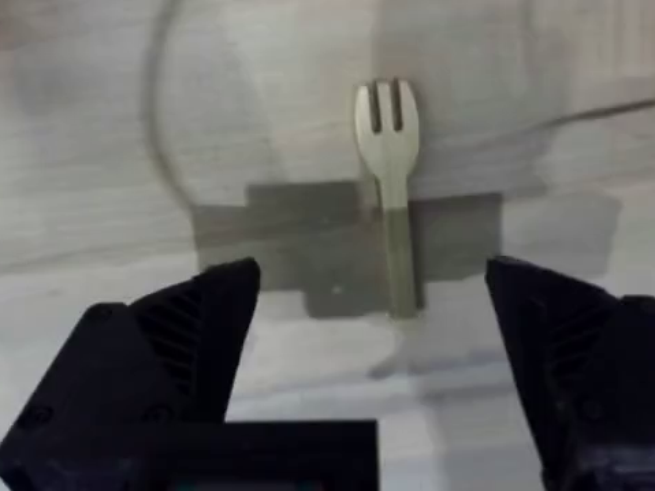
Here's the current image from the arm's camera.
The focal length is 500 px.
The spot at column 577, row 193 appears at a camera distance of 21.4 cm.
The fork @ column 391, row 177 appears at a camera distance of 20.8 cm.
The spot at column 79, row 155 appears at a camera distance of 21.3 cm.
The spot at column 205, row 131 appears at a camera distance of 20.7 cm.
